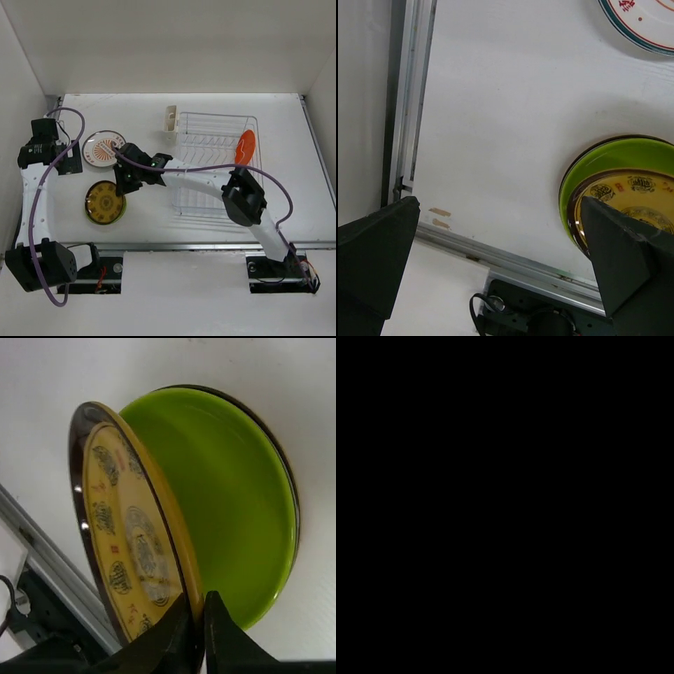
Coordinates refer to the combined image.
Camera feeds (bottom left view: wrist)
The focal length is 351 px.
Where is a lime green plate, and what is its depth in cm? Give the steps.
Position in the image: (237, 505)
Edges: (180, 385), (278, 596)
Span in the image = sqrt((278 - 180)^2 + (596 - 385)^2) = 233 px
True span ≈ 12.5 cm
Depth = focal length * true span / span in the image = 351 * 12.5 / 233 = 18.8 cm
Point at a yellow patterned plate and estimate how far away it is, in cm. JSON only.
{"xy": [126, 541], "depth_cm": 20.9}
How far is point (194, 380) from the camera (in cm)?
20.7
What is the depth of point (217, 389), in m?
0.201
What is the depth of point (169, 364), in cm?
21.2
